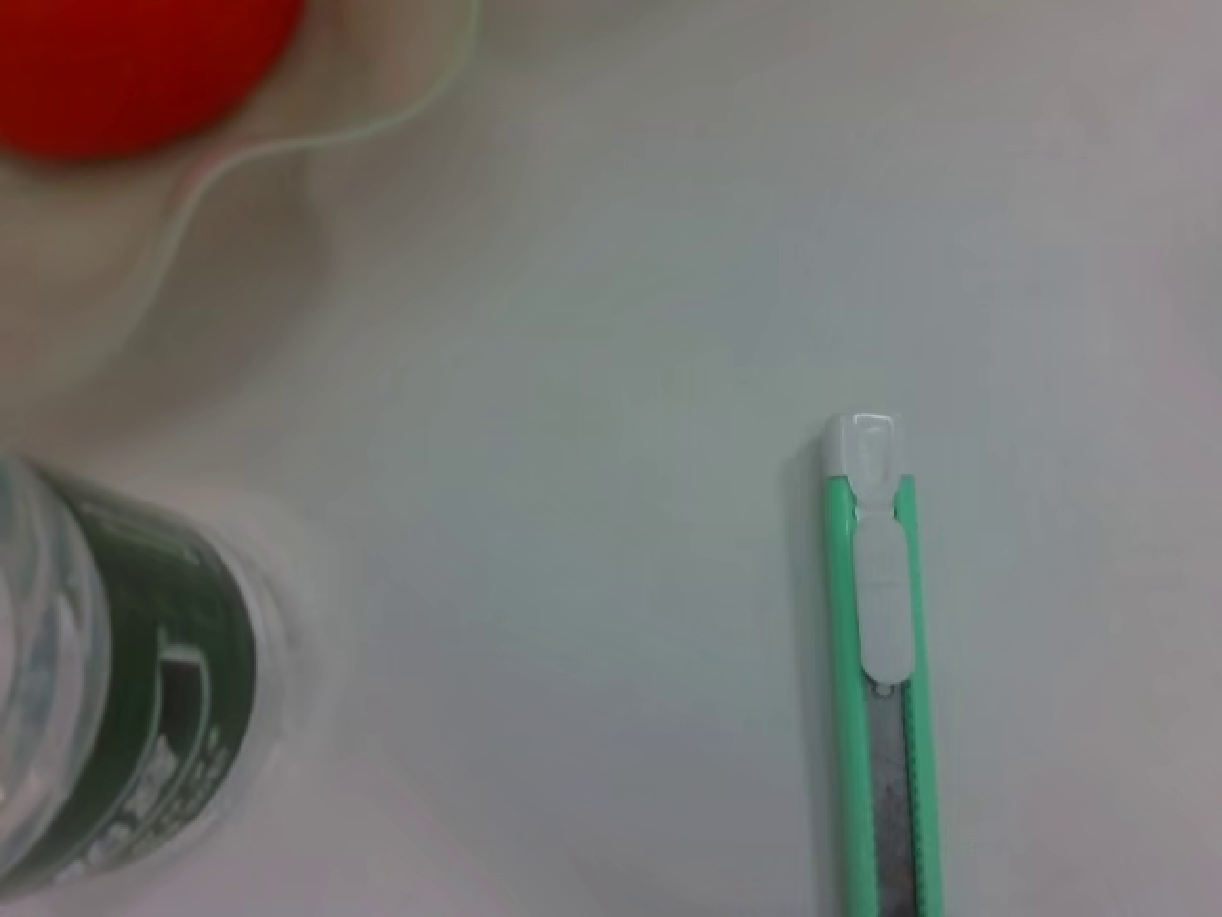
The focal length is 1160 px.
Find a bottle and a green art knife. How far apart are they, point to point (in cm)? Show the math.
Bottle: pixel (146, 640), depth ≈ 14.5 cm
Green art knife: pixel (881, 660), depth ≈ 19.7 cm
Offset across the image ≈ 10.4 cm
Depth offset = 19.7 − 14.5 = 5.2 cm
Total distance = √(offset across the image² + depth offset²) = √(10.4² + 5.2²) = 11.6 cm
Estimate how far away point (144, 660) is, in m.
0.14
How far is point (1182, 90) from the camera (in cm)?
23.0
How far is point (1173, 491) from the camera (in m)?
0.21
